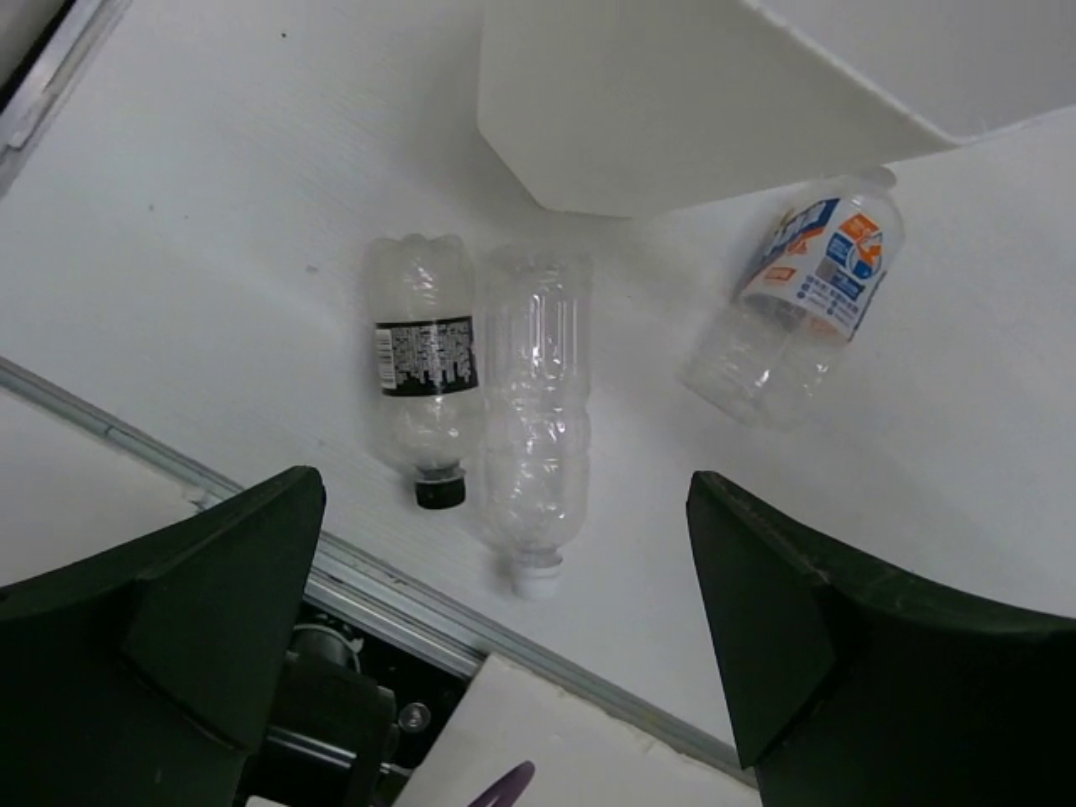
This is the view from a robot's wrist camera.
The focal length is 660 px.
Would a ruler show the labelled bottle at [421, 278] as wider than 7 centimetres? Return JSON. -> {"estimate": false}
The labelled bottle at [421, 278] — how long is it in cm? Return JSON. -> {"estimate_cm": 15.7}
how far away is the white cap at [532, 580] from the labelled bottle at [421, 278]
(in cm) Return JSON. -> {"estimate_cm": 18.9}
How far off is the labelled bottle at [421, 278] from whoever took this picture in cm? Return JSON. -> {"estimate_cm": 35.4}
